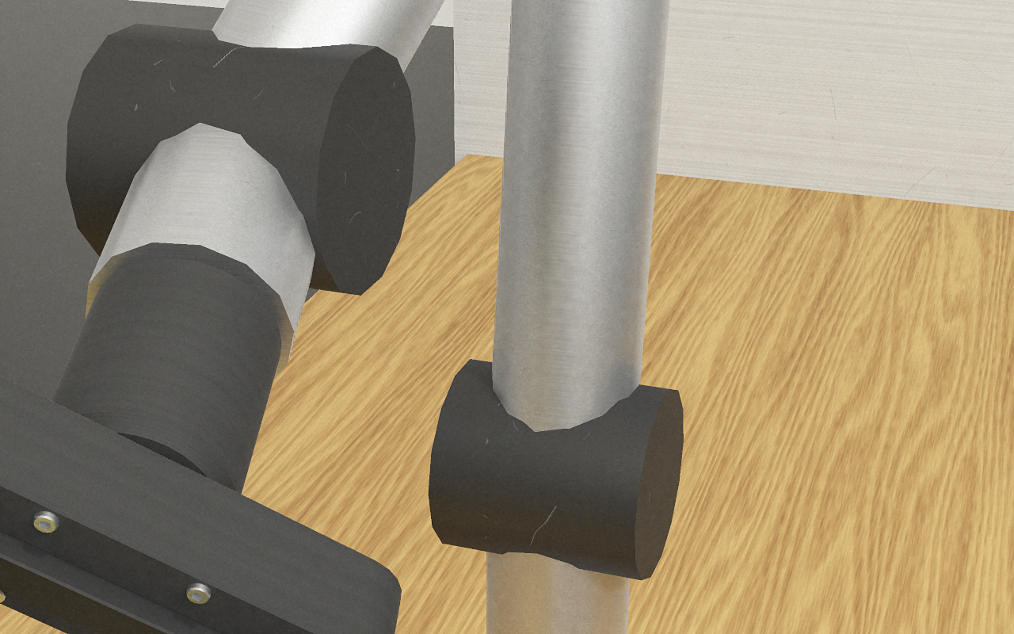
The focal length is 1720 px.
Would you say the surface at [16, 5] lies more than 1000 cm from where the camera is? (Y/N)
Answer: N
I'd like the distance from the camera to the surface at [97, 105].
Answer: The depth is 44.9 cm.
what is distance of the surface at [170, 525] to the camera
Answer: That's 35.2 cm.
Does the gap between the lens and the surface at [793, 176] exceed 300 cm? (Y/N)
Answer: N
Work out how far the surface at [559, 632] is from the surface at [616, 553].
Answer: I get 4.6 cm.
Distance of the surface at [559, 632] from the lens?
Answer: Maybe 59.8 cm.
